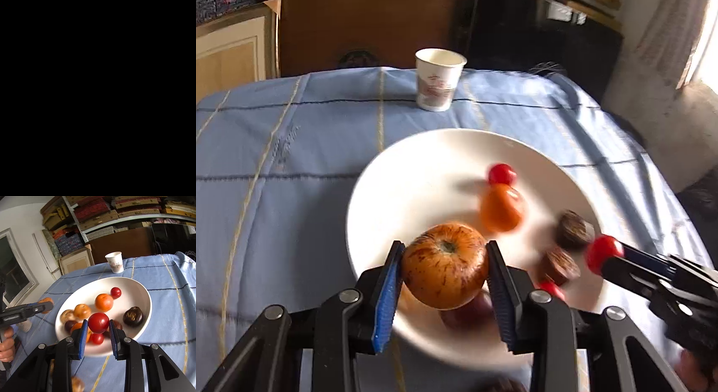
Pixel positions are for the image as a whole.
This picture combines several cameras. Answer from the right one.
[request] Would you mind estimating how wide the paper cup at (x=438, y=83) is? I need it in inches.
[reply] About 2.4 inches
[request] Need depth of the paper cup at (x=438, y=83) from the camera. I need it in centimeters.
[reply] About 34.3 centimeters
